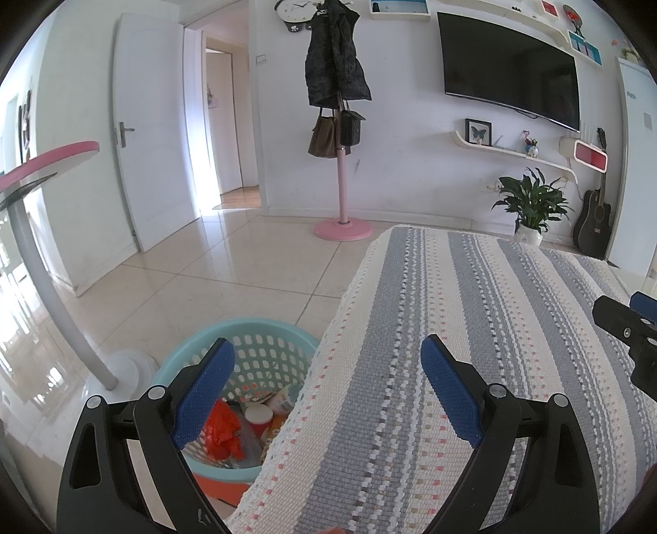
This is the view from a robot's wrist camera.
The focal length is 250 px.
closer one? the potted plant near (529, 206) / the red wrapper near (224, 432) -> the red wrapper
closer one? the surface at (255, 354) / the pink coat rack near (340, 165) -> the surface at (255, 354)
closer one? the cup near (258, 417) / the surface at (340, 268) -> the cup near (258, 417)
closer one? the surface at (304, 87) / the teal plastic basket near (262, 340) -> the teal plastic basket near (262, 340)
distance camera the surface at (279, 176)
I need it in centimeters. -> about 172.7 cm
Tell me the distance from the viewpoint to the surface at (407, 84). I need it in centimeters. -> about 117.7 cm
